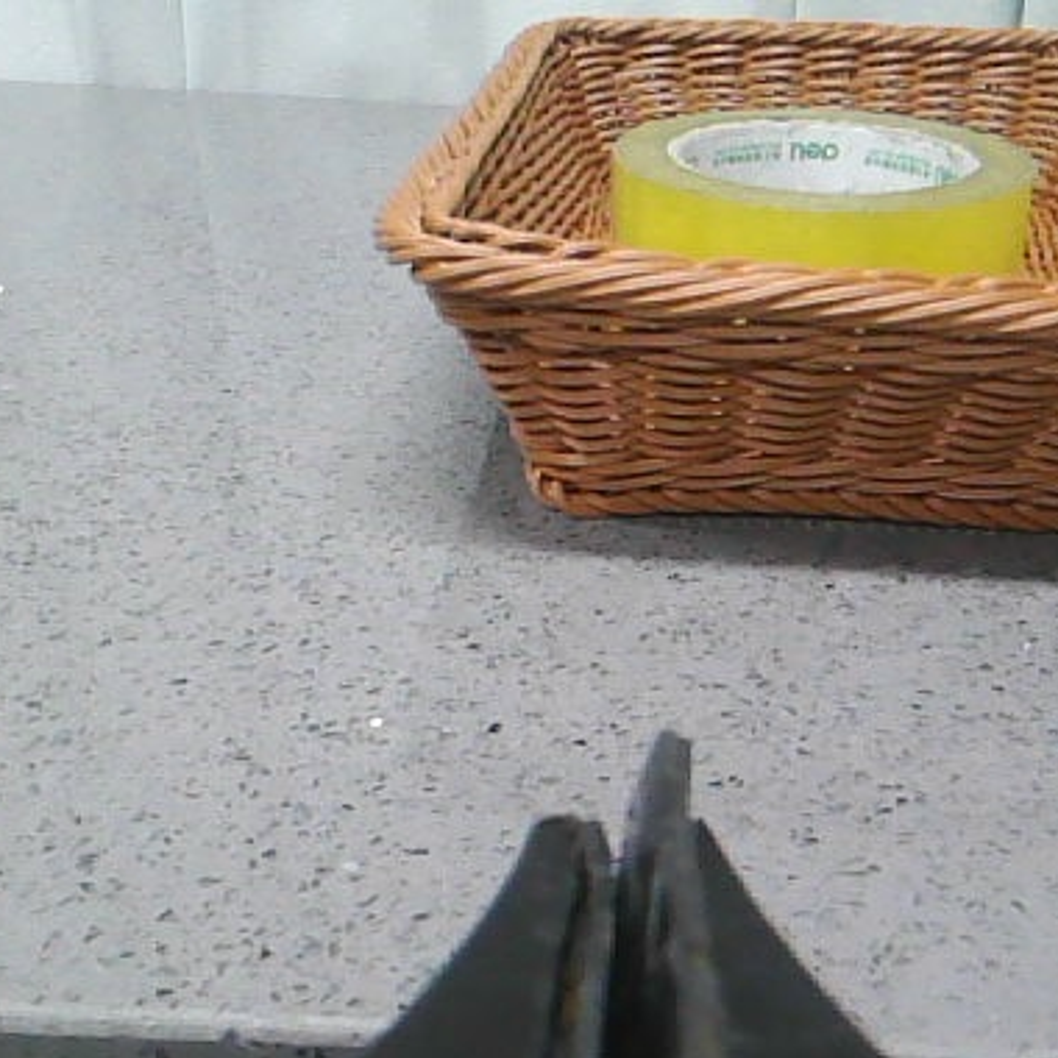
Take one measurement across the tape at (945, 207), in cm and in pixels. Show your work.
True size ~ 10.3 cm
Edge pixels: (615, 173), (1029, 201)
Size in the image = sqrt((1029 - 615)**2 + (201 - 173)**2) = 415 px
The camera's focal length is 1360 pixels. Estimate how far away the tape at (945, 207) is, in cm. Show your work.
Distance = focal length * true size / size in the image = 1360 * 10.3 / 415 = 33.8 cm
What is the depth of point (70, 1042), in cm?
18.3
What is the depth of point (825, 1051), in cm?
8.0
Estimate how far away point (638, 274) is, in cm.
25.7
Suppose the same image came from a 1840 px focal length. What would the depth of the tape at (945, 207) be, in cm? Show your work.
Distance = focal length * true size / size in the image = 1840 * 10.3 / 415 = 45.7 cm
